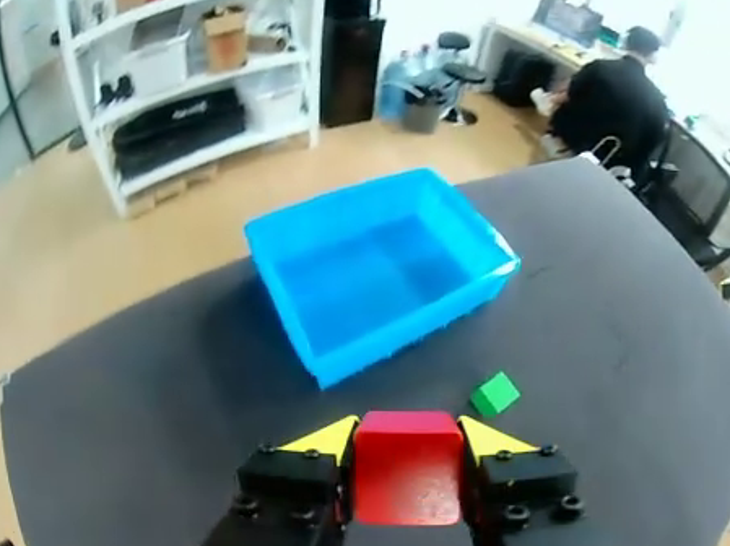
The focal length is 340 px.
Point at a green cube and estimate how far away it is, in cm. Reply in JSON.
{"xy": [493, 392], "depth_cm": 29.0}
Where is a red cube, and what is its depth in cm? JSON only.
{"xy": [408, 467], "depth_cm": 9.1}
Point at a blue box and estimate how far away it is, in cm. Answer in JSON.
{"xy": [378, 264], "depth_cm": 38.5}
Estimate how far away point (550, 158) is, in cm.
209.4
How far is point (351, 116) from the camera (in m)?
1.869
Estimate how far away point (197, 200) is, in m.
1.380
